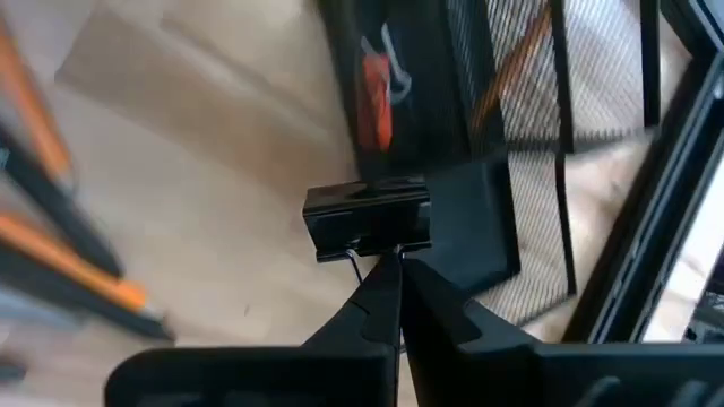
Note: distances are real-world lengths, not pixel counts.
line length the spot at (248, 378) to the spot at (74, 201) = 17.3 cm
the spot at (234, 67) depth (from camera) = 18.0 cm
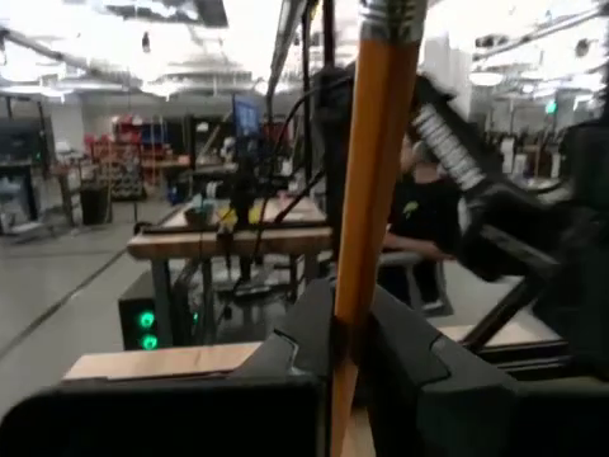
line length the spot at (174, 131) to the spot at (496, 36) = 405.5 cm
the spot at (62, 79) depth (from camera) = 506.0 cm
